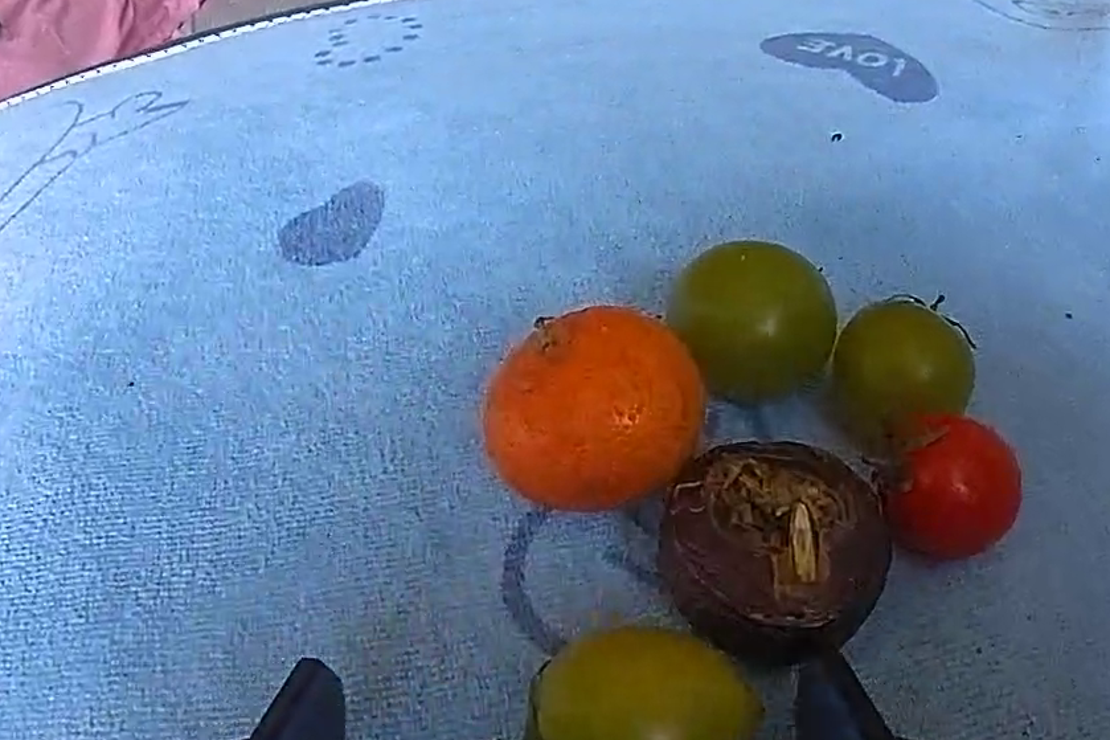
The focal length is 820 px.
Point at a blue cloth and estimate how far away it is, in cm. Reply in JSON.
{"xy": [89, 416], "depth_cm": 17.3}
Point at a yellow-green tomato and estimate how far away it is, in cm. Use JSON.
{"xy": [640, 715], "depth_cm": 10.6}
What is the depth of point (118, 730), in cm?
12.4
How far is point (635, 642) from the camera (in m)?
0.114
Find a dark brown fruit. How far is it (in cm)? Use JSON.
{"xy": [773, 542], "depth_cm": 12.3}
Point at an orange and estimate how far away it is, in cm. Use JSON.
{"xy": [596, 404], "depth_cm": 13.4}
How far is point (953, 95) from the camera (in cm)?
26.9
